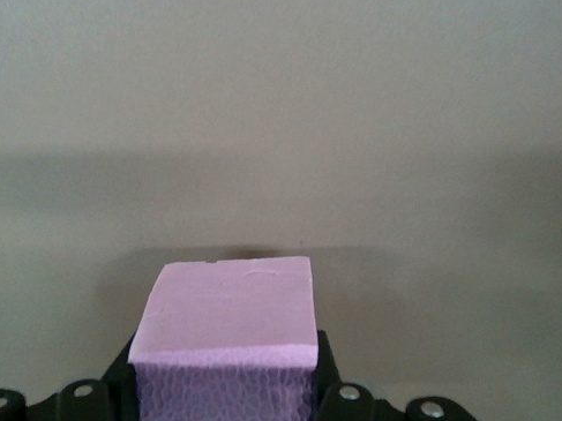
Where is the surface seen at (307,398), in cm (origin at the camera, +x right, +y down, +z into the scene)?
(0.7, 5.4, 13.0)

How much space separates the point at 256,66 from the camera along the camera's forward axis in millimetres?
196

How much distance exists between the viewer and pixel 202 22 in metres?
0.191

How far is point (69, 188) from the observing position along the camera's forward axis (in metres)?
0.219

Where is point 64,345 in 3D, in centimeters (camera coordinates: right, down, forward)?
(-12.4, 7.7, 25.1)

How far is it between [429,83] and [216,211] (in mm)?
115

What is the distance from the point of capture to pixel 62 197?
220 millimetres

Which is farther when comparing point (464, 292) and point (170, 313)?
point (464, 292)

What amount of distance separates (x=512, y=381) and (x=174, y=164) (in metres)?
0.214

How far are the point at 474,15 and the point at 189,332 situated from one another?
6.68 inches

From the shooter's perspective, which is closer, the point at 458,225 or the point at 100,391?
the point at 100,391

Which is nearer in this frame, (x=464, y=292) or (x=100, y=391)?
(x=100, y=391)

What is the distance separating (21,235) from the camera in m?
0.228

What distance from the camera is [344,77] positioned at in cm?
19.7

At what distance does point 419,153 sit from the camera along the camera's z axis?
0.209m

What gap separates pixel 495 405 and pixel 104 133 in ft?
0.834

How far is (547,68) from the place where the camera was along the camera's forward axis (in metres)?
0.195
